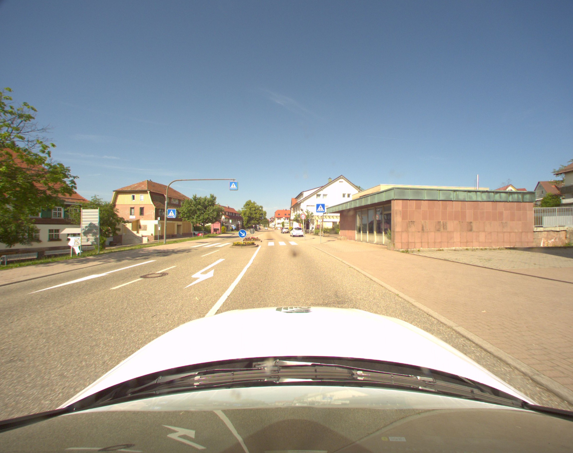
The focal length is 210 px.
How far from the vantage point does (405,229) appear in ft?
39.5

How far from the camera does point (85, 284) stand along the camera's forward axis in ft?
19.5

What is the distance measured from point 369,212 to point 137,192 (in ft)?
166

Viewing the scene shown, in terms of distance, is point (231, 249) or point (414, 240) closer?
point (414, 240)

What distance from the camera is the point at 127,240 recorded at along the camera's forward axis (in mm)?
46224

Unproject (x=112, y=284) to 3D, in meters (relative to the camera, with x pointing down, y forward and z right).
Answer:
(1.61, 5.87, -4.88)

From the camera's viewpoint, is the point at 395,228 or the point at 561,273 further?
the point at 395,228

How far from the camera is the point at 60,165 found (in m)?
9.91

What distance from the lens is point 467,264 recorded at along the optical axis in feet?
25.3

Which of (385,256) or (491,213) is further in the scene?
(491,213)

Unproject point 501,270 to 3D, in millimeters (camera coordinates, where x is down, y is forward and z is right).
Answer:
(1366, 6601, 6503)

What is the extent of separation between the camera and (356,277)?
629 cm

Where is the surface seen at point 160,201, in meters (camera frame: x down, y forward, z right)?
(-5.44, 49.25, -29.88)

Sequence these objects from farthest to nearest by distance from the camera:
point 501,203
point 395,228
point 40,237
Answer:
point 40,237 > point 501,203 > point 395,228

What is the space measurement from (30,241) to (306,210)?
41244 mm

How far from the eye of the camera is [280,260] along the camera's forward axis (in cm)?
952

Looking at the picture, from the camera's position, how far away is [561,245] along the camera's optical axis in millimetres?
13224

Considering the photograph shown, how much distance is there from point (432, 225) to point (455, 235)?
59.4 inches

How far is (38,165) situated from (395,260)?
13951 millimetres

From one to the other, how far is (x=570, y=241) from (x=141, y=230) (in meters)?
60.7

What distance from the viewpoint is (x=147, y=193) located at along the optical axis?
47.2 metres

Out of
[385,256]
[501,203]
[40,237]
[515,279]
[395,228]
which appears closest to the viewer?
[515,279]

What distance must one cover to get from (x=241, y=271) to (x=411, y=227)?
9774mm
